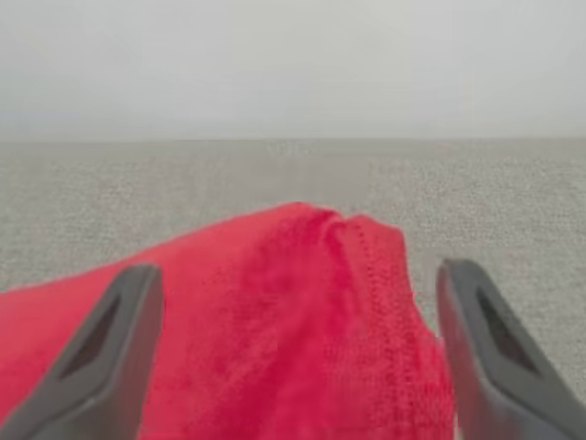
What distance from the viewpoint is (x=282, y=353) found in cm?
20.9

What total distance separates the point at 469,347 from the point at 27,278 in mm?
246

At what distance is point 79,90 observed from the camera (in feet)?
1.852

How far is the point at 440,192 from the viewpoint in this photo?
0.349 m

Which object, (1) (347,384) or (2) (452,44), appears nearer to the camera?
(1) (347,384)

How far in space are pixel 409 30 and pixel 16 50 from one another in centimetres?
30.1

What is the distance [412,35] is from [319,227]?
338mm

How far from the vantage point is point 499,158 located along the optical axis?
380mm

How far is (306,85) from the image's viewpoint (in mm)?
550

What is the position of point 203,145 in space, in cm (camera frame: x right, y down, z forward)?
(-5.2, -4.3, 41.0)

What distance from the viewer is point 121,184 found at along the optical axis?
36.5 cm

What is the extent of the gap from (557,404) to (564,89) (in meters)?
0.508

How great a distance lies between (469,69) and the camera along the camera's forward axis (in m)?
0.534

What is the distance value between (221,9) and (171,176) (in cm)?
20.2

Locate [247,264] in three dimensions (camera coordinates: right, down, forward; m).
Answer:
(-0.014, 0.014, 0.219)

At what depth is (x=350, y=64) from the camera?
539 mm

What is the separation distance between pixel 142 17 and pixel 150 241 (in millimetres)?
271

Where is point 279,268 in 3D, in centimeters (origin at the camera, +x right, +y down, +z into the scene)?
(-0.4, 1.5, 22.0)

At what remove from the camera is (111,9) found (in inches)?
20.73
